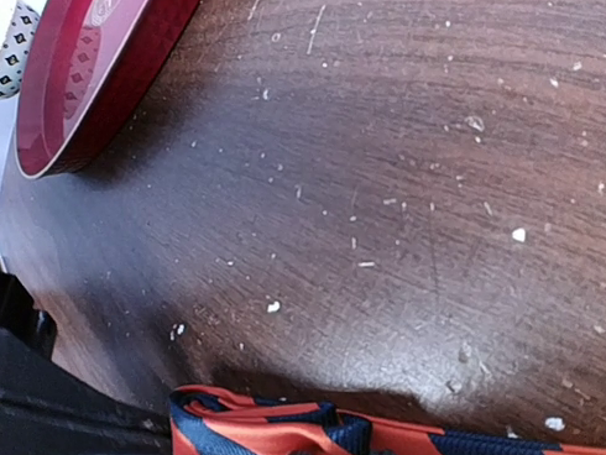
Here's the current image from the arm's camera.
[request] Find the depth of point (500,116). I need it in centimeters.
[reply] 8.6 cm
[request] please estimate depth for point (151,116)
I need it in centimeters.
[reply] 18.6 cm
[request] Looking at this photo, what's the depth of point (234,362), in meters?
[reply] 0.132 m
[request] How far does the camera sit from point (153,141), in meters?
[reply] 0.181 m
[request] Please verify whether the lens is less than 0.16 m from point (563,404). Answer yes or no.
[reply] Yes
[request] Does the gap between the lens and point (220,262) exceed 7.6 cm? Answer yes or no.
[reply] Yes
